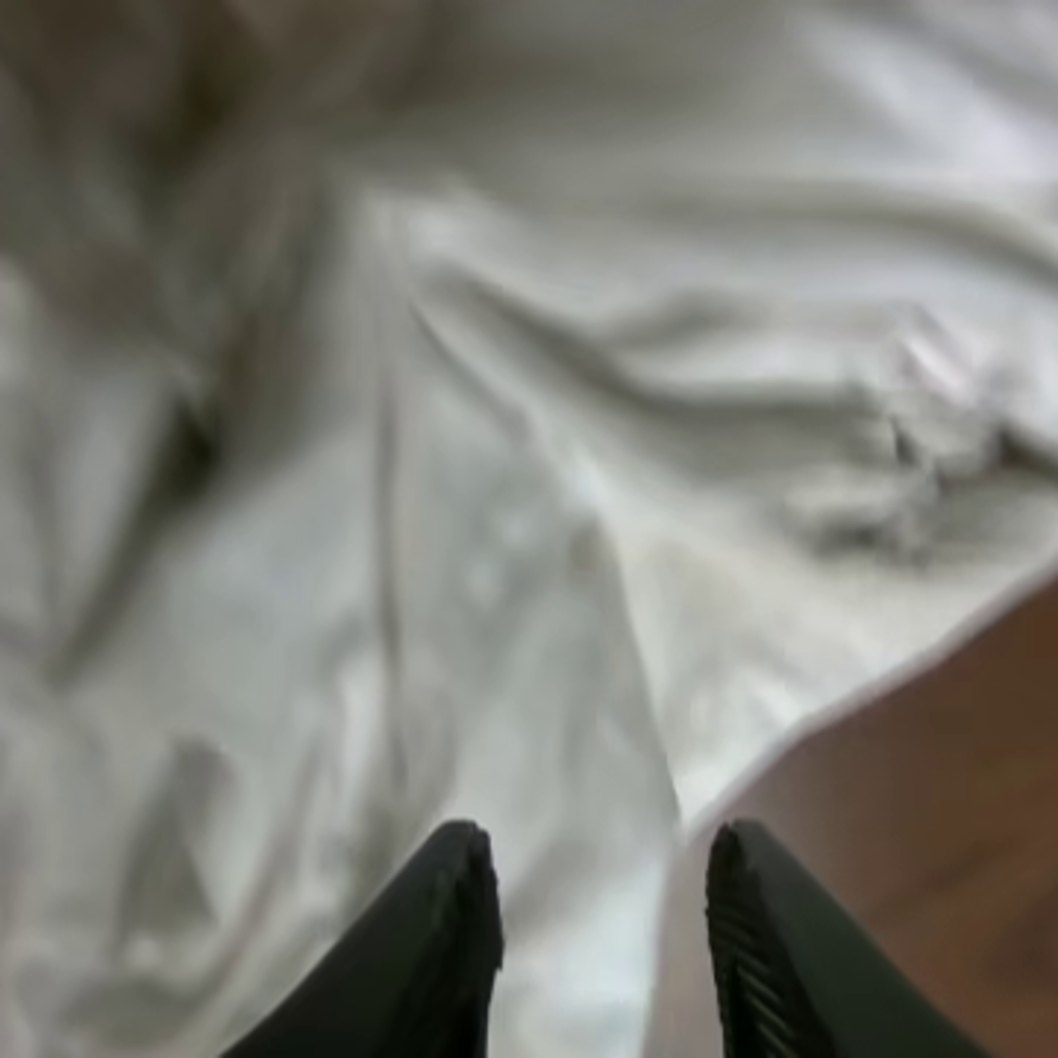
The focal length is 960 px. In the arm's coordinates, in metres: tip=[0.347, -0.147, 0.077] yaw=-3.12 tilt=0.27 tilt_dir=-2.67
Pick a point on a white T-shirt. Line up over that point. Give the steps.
White T-shirt: pixel (542, 442)
Spot straight below the gripper: (489, 574)
Offset right in the image ≈ 0.009 m
Offset up in the image ≈ 0.023 m
Image right, in the arm's axes = (cos(yaw), sin(yaw)) = (cos(-3.12), sin(-3.12)) = (-1.000, -0.022)
Image up, in the arm's axes = (-sin(yaw), cos(yaw)) = (0.022, -1.000)
Move = offset right × image right + offset up × image up = 0.009 × (-1.000, -0.022) + 0.023 × (0.022, -1.000) = (-0.008, -0.023) m
Target = tip + move = (0.347, -0.147) + (-0.008, -0.023) = (0.339, -0.170) m
Distance to move = √((-0.008)² + (-0.023)²) = 0.024 m
Lined up before the move (within 0.02 m)? 0.024 ≥ 0.02, so no
